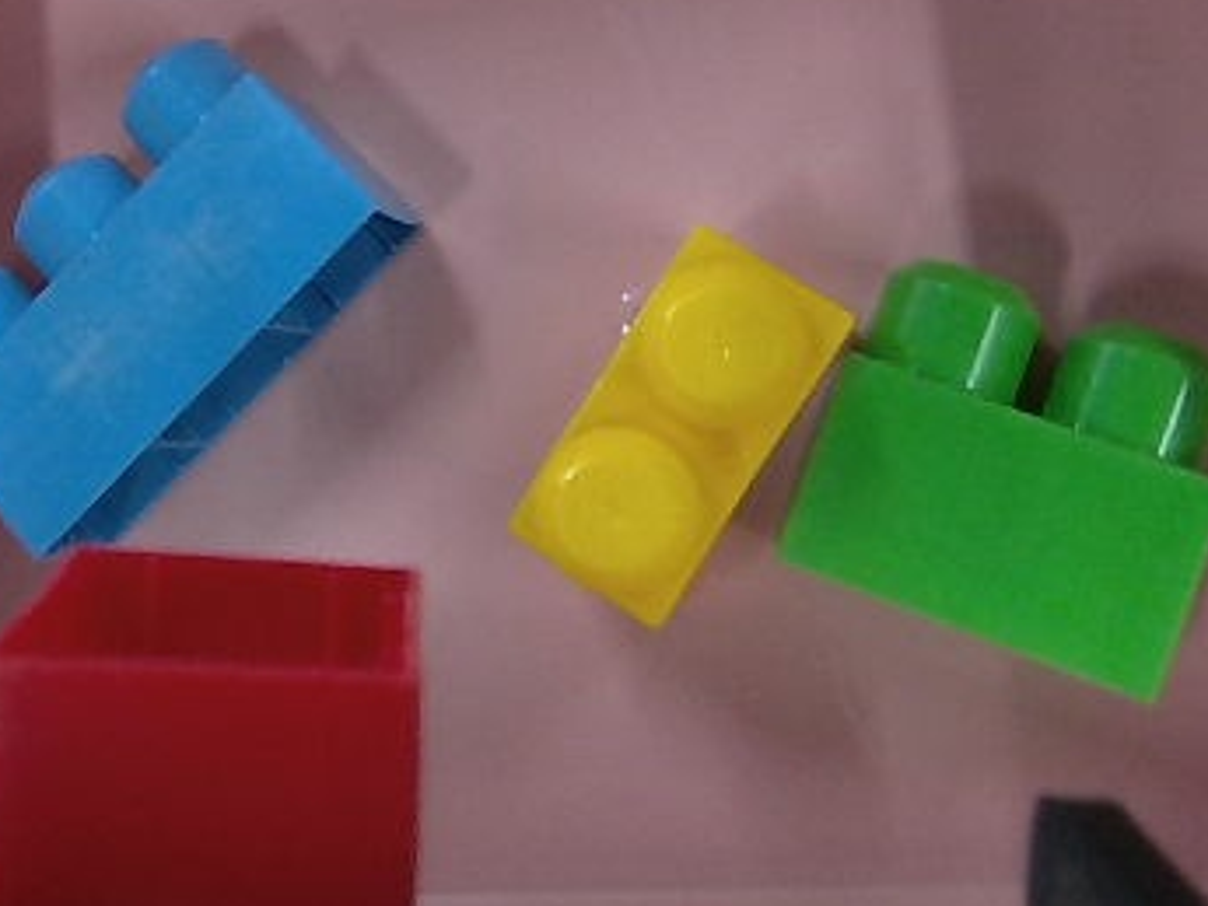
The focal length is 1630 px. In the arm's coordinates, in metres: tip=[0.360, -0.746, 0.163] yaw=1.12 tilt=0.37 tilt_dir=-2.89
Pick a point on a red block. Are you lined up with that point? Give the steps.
Red block: pixel (190, 816)
Going straight down, the gripper lands at: (523, 845)
Error right in the image: about -0.015 m
Error up in the image: about 0.010 m
Image right, in the arm's axes = (cos(yaw), sin(yaw)) = (cos(1.12), sin(1.12)) = (0.436, 0.900)
Image up, in the arm's axes = (-sin(yaw), cos(yaw)) = (-0.900, 0.436)
Move = error right * image right + error up * image up = -0.015 * (0.436, 0.900) + 0.010 * (-0.900, 0.436) = (-0.016, -0.009) m
New position = tip + move = (0.360, -0.746) + (-0.016, -0.009) = (0.344, -0.755) m
Length of the move = sqrt((-0.016)^2 + (-0.009)^2) = 0.018 m
Lined up (within 0.02 m)? 0.018 < 0.02, so yes
